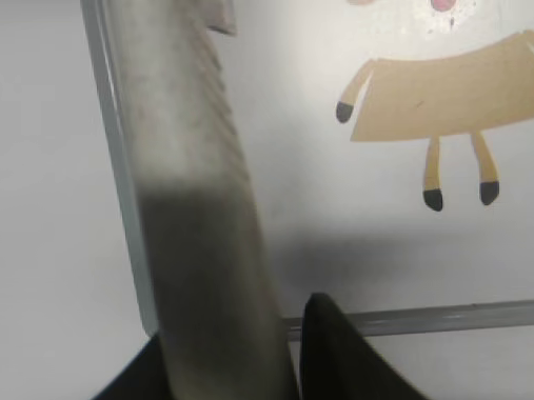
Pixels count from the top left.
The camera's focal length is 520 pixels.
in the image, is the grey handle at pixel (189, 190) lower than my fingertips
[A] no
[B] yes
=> [A]
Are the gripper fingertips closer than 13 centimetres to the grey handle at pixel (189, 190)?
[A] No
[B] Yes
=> [B]
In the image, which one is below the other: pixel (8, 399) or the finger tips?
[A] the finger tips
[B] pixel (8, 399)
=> [B]
